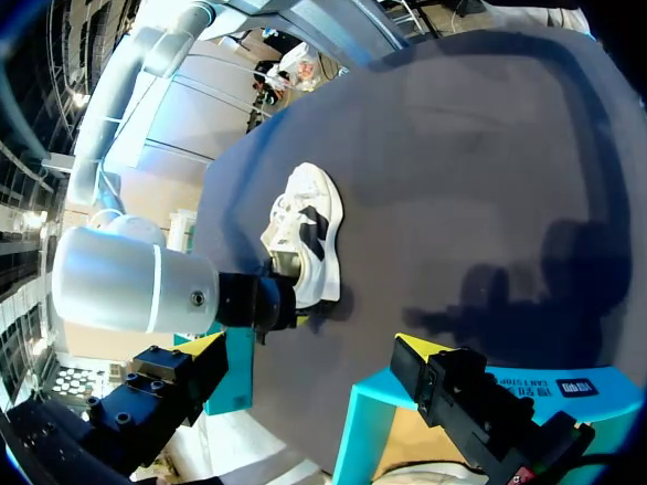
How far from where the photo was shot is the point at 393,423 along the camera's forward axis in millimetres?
283

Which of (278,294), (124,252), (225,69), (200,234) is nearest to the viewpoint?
(124,252)

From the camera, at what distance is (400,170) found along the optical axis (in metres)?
0.37

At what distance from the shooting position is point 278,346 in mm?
497

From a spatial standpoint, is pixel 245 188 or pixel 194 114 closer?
pixel 245 188

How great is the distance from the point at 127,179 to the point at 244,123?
4.906 ft

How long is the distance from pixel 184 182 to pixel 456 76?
7.789ft

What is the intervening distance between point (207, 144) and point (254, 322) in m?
2.44

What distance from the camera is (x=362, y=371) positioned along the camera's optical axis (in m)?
0.35

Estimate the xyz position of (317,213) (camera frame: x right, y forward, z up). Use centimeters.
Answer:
(-1.1, 41.2, 5.1)

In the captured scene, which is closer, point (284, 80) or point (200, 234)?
point (200, 234)

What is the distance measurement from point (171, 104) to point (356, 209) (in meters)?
2.49

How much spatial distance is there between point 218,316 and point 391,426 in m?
0.32

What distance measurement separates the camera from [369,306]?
37.1cm

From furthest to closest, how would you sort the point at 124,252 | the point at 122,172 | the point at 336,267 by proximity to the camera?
the point at 122,172
the point at 336,267
the point at 124,252

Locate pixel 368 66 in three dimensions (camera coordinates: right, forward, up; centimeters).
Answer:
(11.9, 45.7, 44.0)

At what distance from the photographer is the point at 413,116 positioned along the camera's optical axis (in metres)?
0.37

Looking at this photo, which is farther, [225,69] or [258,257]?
[225,69]

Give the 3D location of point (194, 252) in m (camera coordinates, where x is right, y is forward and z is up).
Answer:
(-0.616, 1.000, -0.045)

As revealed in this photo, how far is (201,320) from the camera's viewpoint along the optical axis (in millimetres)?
215

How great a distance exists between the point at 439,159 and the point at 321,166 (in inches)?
10.35

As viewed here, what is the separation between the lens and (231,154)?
90.6 centimetres

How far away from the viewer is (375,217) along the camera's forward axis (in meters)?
0.39
